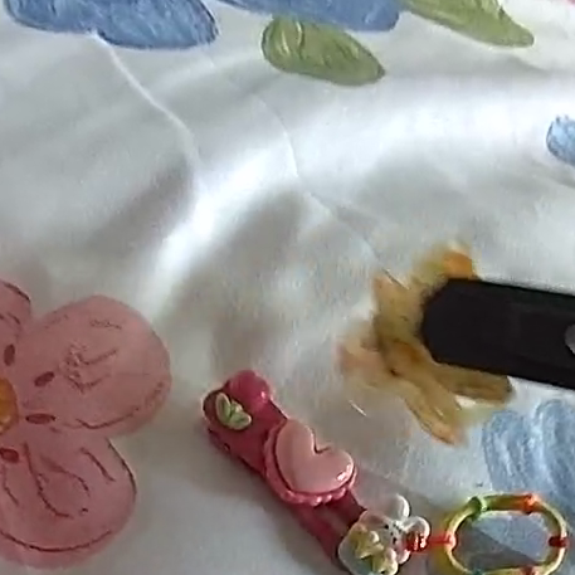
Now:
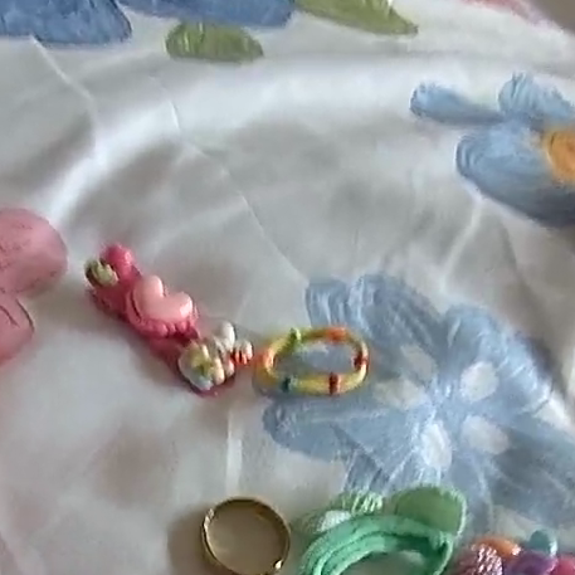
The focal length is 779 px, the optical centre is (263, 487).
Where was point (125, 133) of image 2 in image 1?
[232, 183]
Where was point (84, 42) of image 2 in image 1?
[161, 42]
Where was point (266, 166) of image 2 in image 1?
[410, 236]
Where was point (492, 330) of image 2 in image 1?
out of view
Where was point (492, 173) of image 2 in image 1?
out of view
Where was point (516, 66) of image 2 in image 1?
out of view
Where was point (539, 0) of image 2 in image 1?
out of view
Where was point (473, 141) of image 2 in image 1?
out of view
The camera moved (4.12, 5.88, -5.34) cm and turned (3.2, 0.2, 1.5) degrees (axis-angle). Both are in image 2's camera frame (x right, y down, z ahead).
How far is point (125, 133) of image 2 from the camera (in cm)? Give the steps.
Same point in image 1: (232, 183)
Lens distortion: too large to triangulate
Estimated depth ~ 27.4 cm
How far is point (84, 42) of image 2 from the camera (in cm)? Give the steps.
Same point in image 1: (161, 42)
Lens distortion: too large to triangulate
Estimated depth ~ 31.6 cm
